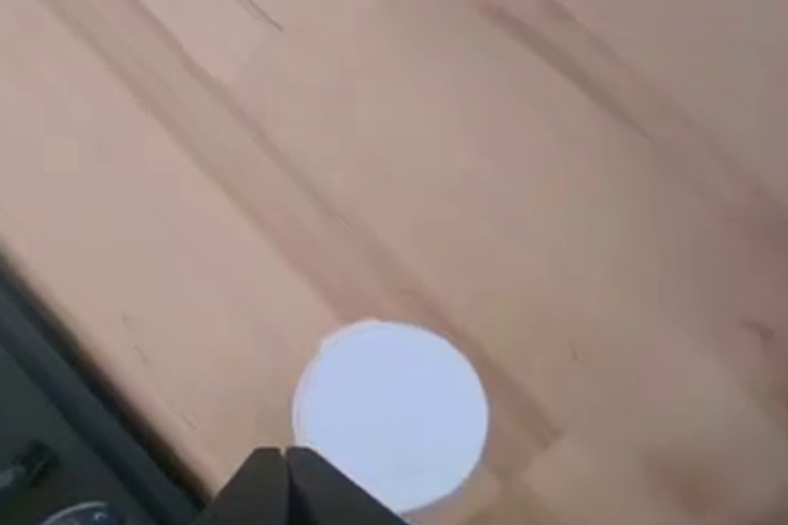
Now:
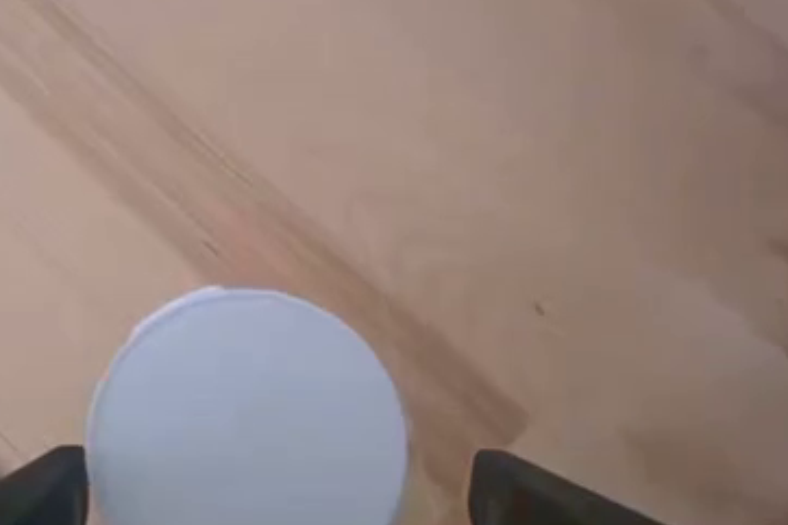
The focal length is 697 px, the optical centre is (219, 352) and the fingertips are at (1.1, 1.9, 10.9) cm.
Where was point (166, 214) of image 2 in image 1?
[313, 266]
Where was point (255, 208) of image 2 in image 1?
[377, 267]
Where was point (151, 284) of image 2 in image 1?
[300, 314]
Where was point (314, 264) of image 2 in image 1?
[415, 309]
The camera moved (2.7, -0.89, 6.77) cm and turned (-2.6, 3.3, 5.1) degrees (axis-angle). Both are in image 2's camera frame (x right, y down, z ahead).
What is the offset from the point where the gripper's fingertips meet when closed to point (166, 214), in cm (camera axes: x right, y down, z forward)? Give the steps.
Same point in image 1: (313, 266)
Lens distortion: small
Without the rotation = (313, 266) rotated by (2.6, -3.3, -5.1) degrees = (264, 228)
Shift in x = 264 - 166 = 98 px
Pixels from centre = 264 - 219 = 45 px
Depth = (focal length * move right - pixels from centre * move ahead) / shift = (697 * 2.7 - 45 * 6.77) / 98 = (1881.9 - 304.65) / 98 = 1577.25 / 98 = 16.1 cm
Right of the camera = (x - centre x) * depth / focal length = (166 - 219) * 16.1 / 697 = -1.2 cm
Down from the camera = (y - centre y) * depth / focal length = (214 - 352) * 16.1 / 697 = -3.2 cm
Offset = (right, down, depth) - fingertips = (-1.2, -3.2, 16.1) - (1.1, 1.9, 10.9) = (-2.3, -5.1, 5.2) cm
Is that point where the fingertips would close? no
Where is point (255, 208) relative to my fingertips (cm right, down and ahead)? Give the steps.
Same point in image 1: (377, 267)
Lens distortion: small
Without the rotation = (377, 267) rotated by (2.6, -3.3, -5.1) degrees = (327, 224)
Shift in x = 327 - 255 = 72 px
Pixels from centre = 327 - 219 = 108 px
Depth = (focal length * move right - pixels from centre * move ahead) / shift = (697 * 2.7 - 108 * 6.77) / 72 = (1881.9 - 731.16) / 72 = 1150.74 / 72 = 16.0 cm
Right of the camera = (x - centre x) * depth / focal length = (255 - 219) * 16.0 / 697 = 0.8 cm
Down from the camera = (y - centre y) * depth / focal length = (208 - 352) * 16.0 / 697 = -3.3 cm
Offset = (right, down, depth) - fingertips = (0.8, -3.3, 16.0) - (1.1, 1.9, 10.9) = (-0.3, -5.2, 5.1) cm
Is that point where the fingertips would close? no
